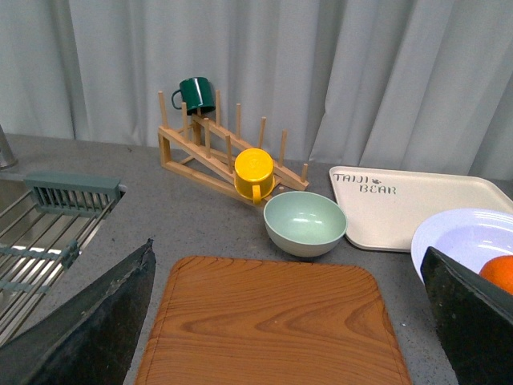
What's the forward offset of the orange from the fingertips along the tool axis? Roughly is fine. around 20 cm
You're looking through the wrist camera. How would you move to aim straight at the orange? Roughly is fine. right 27 cm, down 19 cm
